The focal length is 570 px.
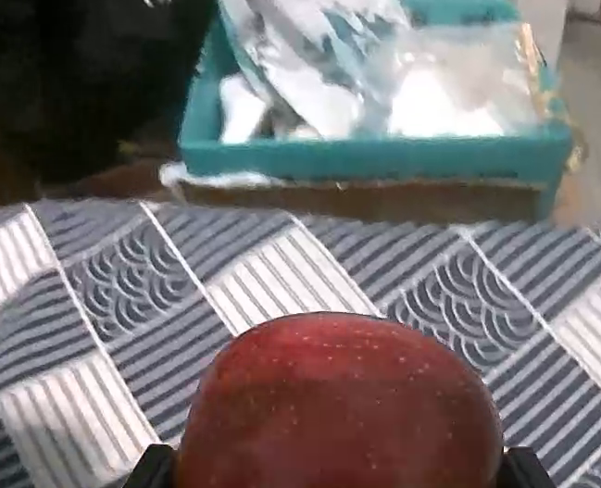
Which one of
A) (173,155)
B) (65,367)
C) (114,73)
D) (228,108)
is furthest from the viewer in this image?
(173,155)

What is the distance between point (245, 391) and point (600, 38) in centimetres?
159.1

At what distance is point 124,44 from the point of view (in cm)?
60.7

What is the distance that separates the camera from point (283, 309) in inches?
13.25

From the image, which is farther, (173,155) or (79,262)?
(173,155)

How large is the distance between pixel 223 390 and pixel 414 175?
416 millimetres

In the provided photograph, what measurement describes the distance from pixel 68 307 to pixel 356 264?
0.601ft

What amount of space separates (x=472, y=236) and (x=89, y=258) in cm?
24.8

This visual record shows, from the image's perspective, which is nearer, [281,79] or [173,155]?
[281,79]

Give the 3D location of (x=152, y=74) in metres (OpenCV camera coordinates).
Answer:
(-0.174, -0.201, 0.638)

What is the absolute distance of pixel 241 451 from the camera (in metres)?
0.08

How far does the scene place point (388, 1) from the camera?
0.58 m

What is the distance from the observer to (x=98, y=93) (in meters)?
0.67

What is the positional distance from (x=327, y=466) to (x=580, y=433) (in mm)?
254

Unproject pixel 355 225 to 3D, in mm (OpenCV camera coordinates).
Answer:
(33, -12, 352)

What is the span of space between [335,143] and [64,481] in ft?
1.07

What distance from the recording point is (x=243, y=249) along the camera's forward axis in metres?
0.35

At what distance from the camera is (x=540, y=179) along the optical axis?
0.48 metres

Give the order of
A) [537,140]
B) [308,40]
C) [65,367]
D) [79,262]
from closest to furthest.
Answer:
[65,367] → [79,262] → [537,140] → [308,40]

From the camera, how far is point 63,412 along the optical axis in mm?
295

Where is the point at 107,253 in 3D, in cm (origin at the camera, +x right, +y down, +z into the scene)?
(-12.9, 0.4, 36.8)

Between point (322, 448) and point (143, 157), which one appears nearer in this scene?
point (322, 448)

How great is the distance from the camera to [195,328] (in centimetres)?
33.6
